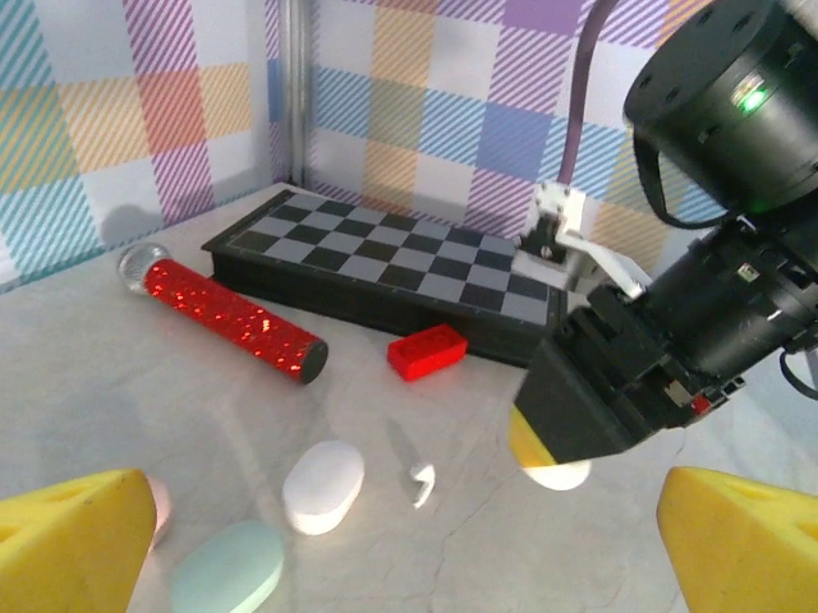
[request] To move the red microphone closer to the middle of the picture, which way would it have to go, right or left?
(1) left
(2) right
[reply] 2
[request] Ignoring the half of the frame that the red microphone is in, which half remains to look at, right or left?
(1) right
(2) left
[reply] 1
